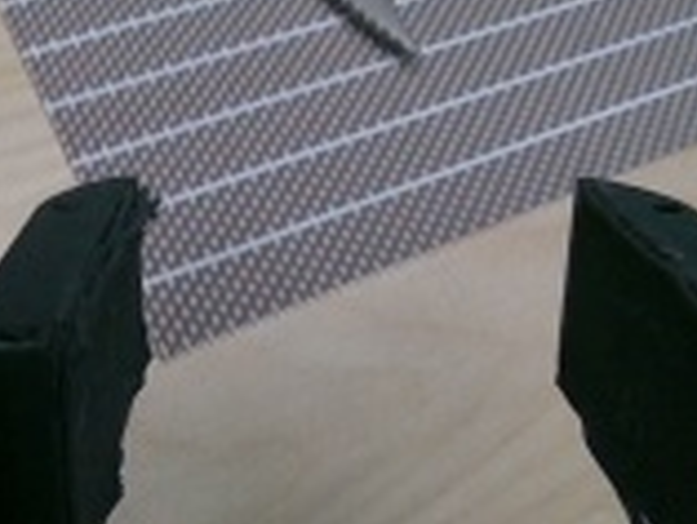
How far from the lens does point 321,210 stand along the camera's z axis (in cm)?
16.4

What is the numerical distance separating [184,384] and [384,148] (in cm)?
5.6

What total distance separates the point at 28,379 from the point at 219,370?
0.248 feet

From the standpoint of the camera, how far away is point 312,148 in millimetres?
169

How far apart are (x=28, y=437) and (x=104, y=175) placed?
9.1 cm

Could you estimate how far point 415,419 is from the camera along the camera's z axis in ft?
0.493

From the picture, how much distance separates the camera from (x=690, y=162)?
0.182m

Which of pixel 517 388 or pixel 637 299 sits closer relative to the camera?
pixel 637 299

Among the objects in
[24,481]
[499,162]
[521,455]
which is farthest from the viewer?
[499,162]

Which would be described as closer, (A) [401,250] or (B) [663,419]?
(B) [663,419]

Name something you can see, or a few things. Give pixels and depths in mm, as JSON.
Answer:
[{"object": "placemat", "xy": [579, 11], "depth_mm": 195}]

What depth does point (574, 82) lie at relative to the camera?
186 mm

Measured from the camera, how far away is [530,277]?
0.542 feet

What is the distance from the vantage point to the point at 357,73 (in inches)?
7.02

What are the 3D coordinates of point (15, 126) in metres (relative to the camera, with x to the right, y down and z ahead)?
(-0.057, -0.023, 0.160)

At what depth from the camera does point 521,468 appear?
0.149 meters

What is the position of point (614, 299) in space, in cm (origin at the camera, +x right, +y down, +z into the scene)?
(2.5, 0.3, 9.4)
